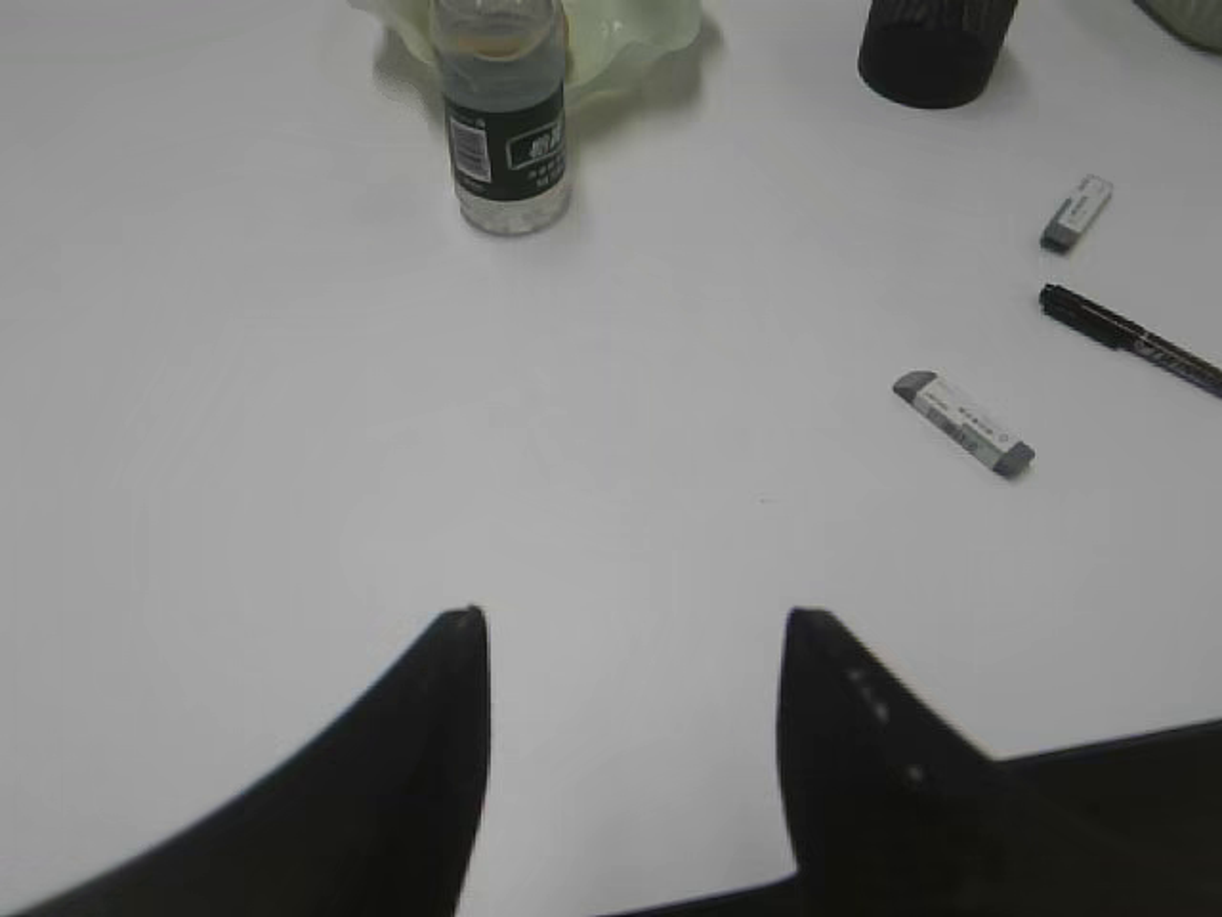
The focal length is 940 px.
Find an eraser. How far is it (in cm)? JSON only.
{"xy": [936, 400], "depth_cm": 41.7}
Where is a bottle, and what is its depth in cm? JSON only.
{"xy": [499, 48], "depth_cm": 40.7}
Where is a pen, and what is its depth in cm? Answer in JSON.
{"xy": [1066, 306], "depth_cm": 45.2}
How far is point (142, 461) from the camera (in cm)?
40.6
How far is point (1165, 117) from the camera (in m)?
0.546
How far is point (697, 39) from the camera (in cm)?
58.9
